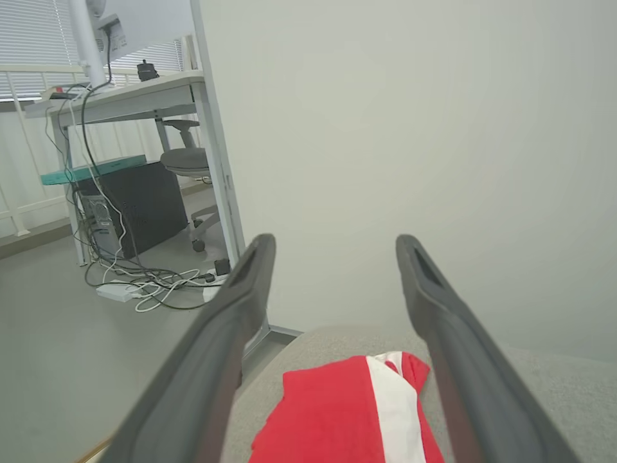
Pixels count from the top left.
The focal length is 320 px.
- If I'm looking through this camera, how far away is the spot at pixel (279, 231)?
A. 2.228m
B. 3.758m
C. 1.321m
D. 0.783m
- D.
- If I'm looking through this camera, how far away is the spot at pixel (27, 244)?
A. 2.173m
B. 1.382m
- A.
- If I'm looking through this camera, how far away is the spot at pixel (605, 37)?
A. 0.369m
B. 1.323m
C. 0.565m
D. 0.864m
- A.
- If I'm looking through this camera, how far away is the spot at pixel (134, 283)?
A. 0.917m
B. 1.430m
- B.
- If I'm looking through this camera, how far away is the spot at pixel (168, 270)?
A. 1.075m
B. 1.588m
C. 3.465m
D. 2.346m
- B.
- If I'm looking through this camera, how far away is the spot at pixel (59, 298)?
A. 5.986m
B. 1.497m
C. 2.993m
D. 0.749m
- B.
